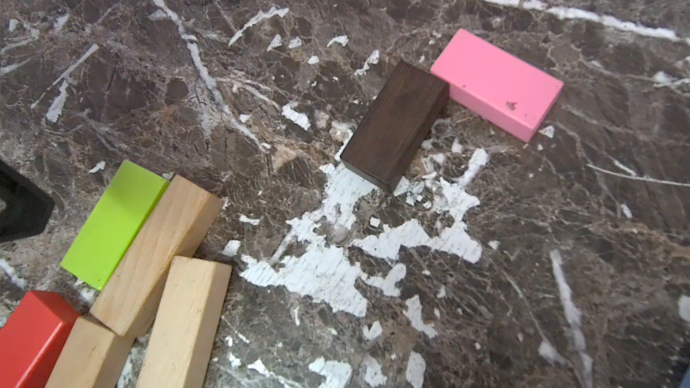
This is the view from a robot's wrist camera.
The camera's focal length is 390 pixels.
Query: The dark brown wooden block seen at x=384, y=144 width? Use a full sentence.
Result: Edge to edge, the dark brown wooden block seen at x=384, y=144 spans 3.1 centimeters.
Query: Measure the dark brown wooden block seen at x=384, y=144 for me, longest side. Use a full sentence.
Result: Lengthwise, the dark brown wooden block seen at x=384, y=144 comes in at around 6.1 centimeters.
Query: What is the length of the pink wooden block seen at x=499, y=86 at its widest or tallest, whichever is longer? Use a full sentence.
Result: The actual length of the pink wooden block seen at x=499, y=86 is close to 6.0 centimeters.
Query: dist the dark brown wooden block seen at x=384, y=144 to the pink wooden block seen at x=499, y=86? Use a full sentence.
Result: The vector from the dark brown wooden block seen at x=384, y=144 to the pink wooden block seen at x=499, y=86 has a length of 6.3 centimeters.
